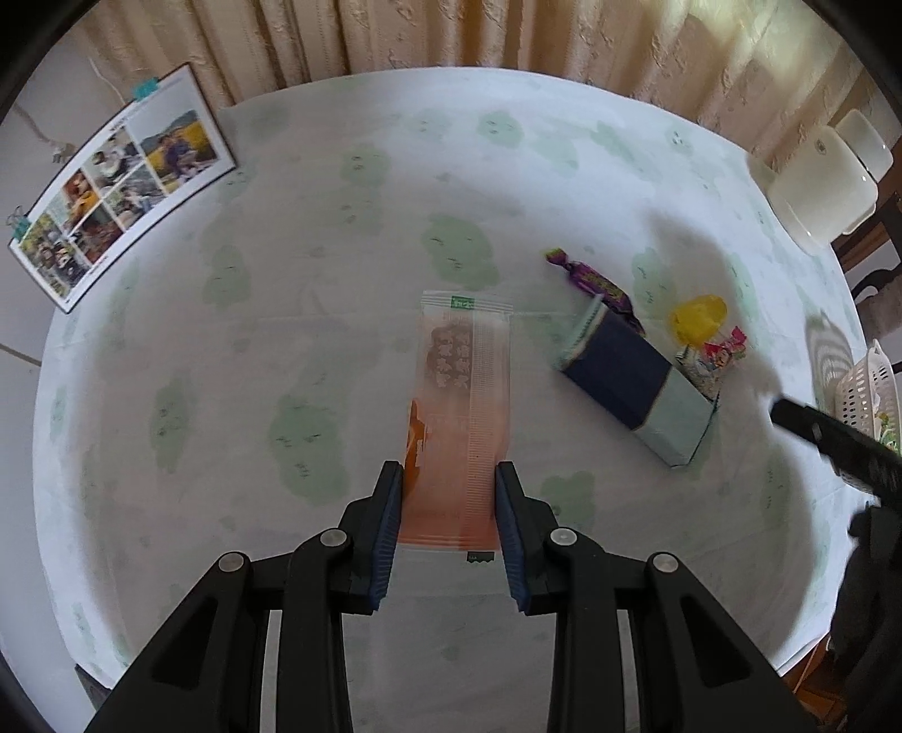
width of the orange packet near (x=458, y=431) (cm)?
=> 3.7 centimeters.
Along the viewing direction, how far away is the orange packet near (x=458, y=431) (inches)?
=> 4.9 inches.
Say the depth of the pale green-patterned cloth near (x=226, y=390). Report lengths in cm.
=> 20.3 centimeters.
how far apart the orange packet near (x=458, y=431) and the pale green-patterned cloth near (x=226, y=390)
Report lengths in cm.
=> 17.5 centimeters.
